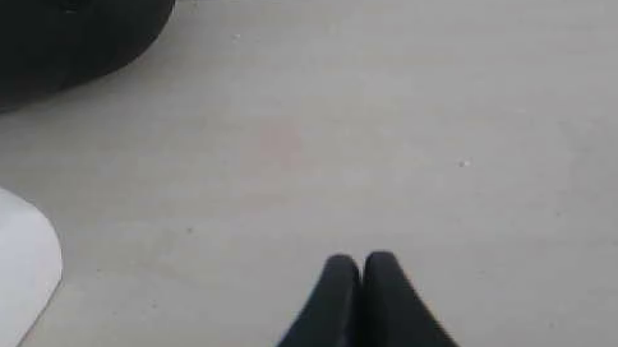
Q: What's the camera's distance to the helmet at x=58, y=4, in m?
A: 0.423
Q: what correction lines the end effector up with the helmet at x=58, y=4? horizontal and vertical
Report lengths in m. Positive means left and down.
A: 0.198, -0.003
